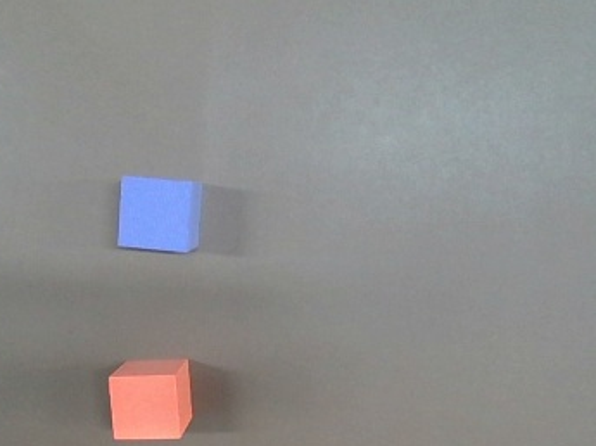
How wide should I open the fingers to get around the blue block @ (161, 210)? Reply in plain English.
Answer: Around 0.068 meters, I'd say.
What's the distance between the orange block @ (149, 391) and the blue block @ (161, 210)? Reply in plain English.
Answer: approx 0.163 meters
